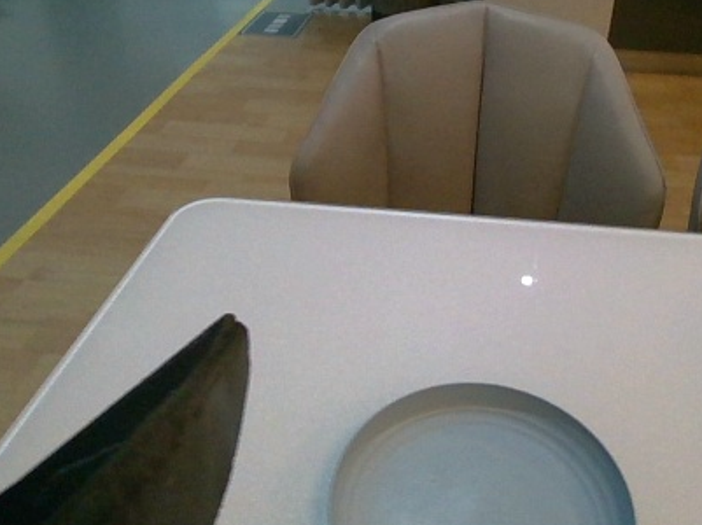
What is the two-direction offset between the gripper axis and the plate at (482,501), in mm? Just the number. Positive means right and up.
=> [27, -349]
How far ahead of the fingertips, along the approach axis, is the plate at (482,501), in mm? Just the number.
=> 231
